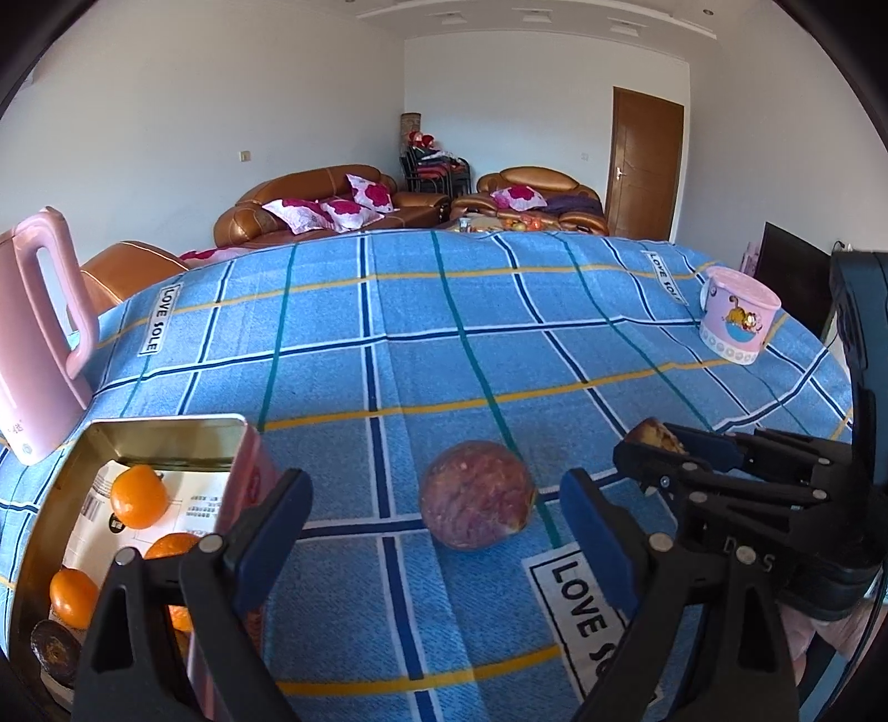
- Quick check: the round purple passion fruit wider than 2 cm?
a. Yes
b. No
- a
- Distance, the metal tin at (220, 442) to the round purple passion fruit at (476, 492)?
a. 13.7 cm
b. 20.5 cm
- a
